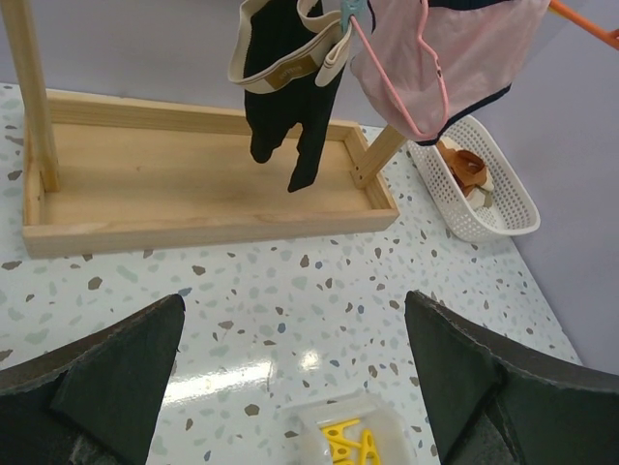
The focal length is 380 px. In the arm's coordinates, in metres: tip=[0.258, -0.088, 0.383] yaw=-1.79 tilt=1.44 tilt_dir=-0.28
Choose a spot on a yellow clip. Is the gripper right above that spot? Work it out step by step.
Yellow clip: pixel (334, 431)
Where the gripper would land: (177, 422)
Error right in the picture ≈ 0.198 m
Error up in the picture ≈ -0.002 m
Picture right, in the arm's axes = (cos(yaw), sin(yaw)) = (cos(-1.79), sin(-1.79)) = (-0.217, -0.976)
Picture up, in the arm's axes = (-sin(yaw), cos(yaw)) = (0.976, -0.217)
Move = error right × picture right + error up × picture up = 0.198 × (-0.217, -0.976) + (-0.002) × (0.976, -0.217) = (-0.045, -0.193) m
Target = tip + move = (0.258, -0.088) + (-0.045, -0.193) = (0.213, -0.281) m
Length of the move = √((-0.045)² + (-0.193)²) = 0.198 m
Lined up (within 0.02 m)? 0.198 ≥ 0.02, so no
